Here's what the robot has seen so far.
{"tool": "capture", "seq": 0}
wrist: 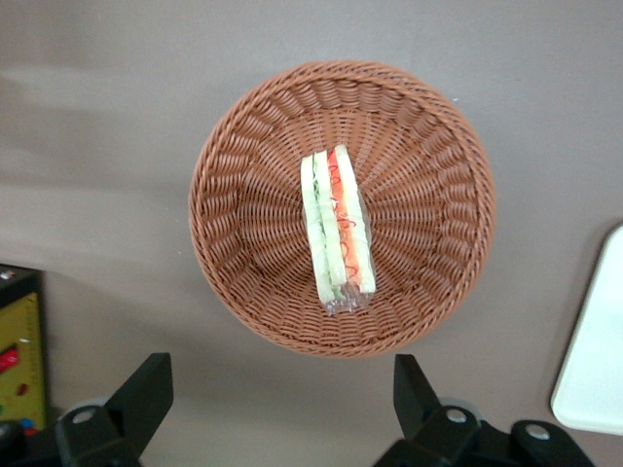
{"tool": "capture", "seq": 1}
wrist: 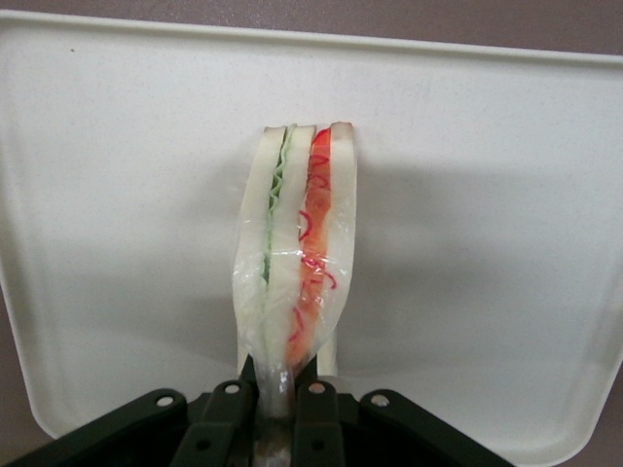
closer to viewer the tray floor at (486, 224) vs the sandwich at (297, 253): the sandwich
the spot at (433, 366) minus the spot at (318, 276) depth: 4.2 inches
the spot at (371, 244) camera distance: 8.7 inches
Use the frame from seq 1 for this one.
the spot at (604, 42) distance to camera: 7.3 inches
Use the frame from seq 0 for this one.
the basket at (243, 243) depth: 16.6 inches
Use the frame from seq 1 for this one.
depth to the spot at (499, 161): 8.0 inches
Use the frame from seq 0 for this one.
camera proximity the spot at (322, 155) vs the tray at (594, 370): the spot at (322, 155)
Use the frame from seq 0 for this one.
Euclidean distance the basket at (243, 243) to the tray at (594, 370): 17.3 inches
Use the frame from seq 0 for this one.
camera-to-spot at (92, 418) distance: 4.1 inches
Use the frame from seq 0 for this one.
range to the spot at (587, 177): 15.2 inches
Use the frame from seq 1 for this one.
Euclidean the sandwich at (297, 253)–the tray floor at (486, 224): 5.0 inches
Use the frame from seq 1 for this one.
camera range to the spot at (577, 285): 9.0 inches
